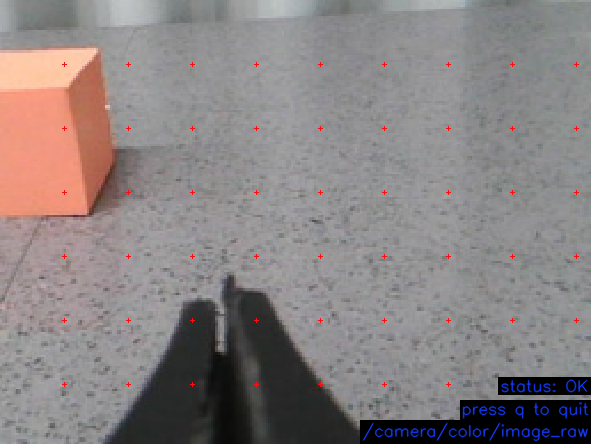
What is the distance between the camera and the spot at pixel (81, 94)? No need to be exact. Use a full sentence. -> The camera sees the spot at pixel (81, 94) at a depth of 37 cm.
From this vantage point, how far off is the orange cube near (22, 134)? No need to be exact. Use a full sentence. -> Along the camera's viewing axis, the orange cube near (22, 134) is 36 cm out.
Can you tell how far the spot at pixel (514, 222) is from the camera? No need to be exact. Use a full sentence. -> From the viewpoint of this photo, the spot at pixel (514, 222) is 36 cm away.
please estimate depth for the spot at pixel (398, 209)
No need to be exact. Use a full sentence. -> The camera is separated from the spot at pixel (398, 209) by 37 cm.
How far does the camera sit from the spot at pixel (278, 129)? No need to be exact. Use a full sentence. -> Relative to the camera, the spot at pixel (278, 129) sits at a depth of 46 cm.
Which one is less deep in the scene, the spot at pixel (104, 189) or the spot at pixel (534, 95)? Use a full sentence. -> Of the spot at pixel (104, 189) and the spot at pixel (534, 95), the lower depth value goes to the spot at pixel (104, 189).
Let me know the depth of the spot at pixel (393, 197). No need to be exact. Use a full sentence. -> From the look of it, the spot at pixel (393, 197) is 38 cm from the camera.
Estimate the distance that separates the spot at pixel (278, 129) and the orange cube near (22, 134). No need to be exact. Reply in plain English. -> Straight-line distance, the spot at pixel (278, 129) to the orange cube near (22, 134): 15 cm.
